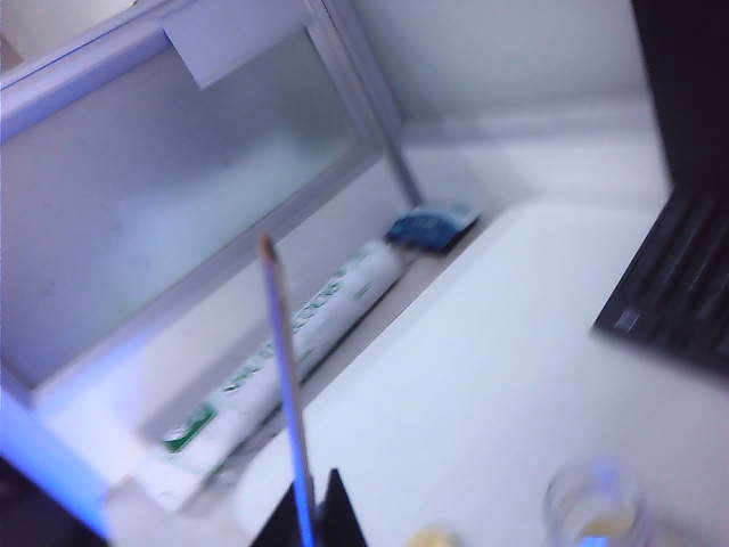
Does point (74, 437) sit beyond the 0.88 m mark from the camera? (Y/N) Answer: N
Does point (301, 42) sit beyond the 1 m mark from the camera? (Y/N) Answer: N
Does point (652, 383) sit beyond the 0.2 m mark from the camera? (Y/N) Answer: Y
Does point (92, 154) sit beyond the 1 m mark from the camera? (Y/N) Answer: N
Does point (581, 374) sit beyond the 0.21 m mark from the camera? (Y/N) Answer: Y
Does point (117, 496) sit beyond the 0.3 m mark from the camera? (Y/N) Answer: Y
